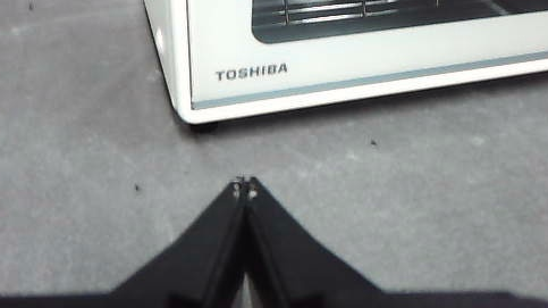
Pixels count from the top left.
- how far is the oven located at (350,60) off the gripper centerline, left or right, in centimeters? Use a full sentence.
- Relative to the jaws, the side-to-side position of the oven located at (350,60) is 6.0 cm right.
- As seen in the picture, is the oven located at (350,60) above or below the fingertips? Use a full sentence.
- The oven located at (350,60) appears above the fingertips in the picture.
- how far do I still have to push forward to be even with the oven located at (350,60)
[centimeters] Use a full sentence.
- Projected onto the approach axis, the distance from the fingertips to the oven located at (350,60) comes to 17.9 cm.
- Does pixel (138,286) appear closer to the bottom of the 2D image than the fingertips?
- Yes.
